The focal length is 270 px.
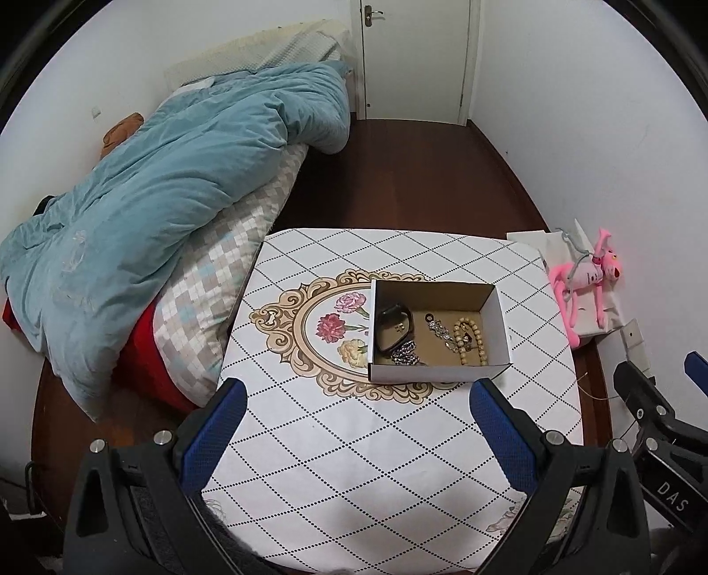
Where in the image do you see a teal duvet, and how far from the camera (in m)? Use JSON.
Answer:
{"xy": [155, 186], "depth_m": 0.355}

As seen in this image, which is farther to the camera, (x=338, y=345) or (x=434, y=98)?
(x=434, y=98)

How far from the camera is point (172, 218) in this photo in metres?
0.37

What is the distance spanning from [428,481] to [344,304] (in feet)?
0.95

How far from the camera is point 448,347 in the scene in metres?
0.38

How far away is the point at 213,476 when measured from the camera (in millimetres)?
282

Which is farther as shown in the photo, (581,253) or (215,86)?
(215,86)

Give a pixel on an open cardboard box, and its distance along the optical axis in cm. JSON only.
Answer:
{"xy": [498, 305], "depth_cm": 33.7}

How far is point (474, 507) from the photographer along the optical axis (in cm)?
25.1

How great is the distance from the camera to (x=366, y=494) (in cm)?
27.6

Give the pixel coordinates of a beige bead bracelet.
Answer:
[471,341]

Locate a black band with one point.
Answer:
[394,327]

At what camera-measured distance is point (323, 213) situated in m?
1.23

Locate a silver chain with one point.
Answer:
(405,354)

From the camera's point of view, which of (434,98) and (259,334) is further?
(434,98)

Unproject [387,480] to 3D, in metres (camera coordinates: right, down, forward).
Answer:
(0.039, 0.225, 0.285)

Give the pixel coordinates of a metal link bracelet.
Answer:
(440, 332)

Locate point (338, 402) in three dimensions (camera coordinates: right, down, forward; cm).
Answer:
(-2.5, 13.6, 34.5)

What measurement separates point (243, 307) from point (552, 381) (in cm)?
52.5

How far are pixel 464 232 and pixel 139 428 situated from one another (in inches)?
64.89

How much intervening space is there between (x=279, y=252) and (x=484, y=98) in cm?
201.1

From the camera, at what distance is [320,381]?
14.25 inches

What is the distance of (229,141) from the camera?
1.488 feet
